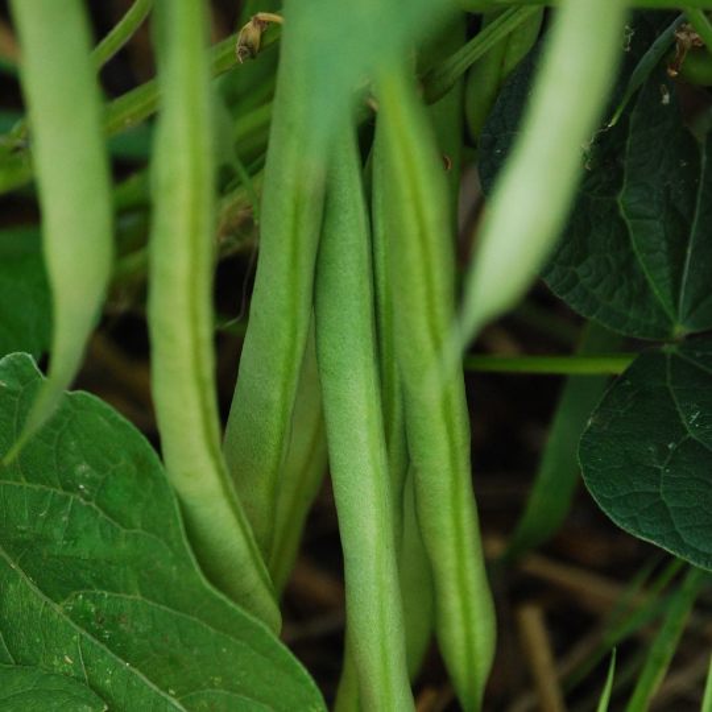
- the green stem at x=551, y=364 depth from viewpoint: 0.250m
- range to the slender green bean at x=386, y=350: 0.207m
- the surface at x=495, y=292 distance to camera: 0.133m
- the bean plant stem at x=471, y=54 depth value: 0.208m
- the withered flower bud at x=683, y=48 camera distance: 0.228m
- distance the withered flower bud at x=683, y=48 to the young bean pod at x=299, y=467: 0.104m
